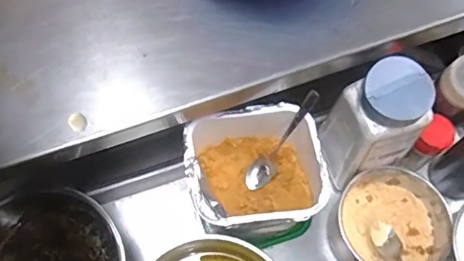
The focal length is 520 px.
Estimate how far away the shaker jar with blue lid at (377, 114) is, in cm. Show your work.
Edges: (327, 163), (430, 75)
Physical size ≈ 14.9 cm
Apparent size = √((430 - 327)² + (163 - 75)²) = 135 px
Distance = focal length × physical size / apparent size = 520 × 14.9 / 135 = 57.4 cm
